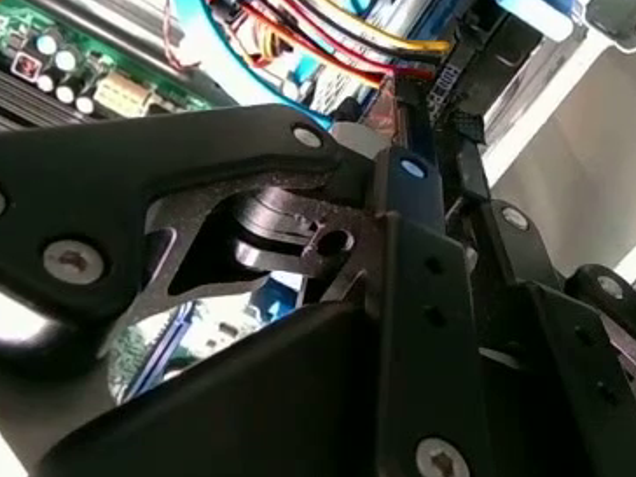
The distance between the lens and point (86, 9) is 11.9 in.
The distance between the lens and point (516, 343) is 3.8 in.
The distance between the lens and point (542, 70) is 6.2 in.
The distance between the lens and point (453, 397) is 2.9 in.
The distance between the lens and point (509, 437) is 3.2 in.
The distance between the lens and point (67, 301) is 2.7 in.
